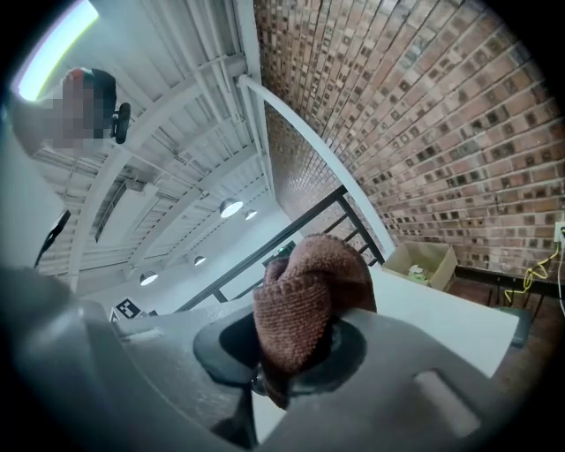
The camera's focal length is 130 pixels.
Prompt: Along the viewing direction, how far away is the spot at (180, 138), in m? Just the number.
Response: 1.461

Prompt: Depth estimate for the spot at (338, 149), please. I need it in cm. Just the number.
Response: 95.6

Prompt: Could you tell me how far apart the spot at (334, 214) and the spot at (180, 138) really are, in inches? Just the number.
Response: 101.4

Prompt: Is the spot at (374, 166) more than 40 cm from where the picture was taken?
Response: Yes.

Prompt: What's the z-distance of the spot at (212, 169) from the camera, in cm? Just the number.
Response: 262.7

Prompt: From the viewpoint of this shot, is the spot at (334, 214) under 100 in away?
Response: Yes.

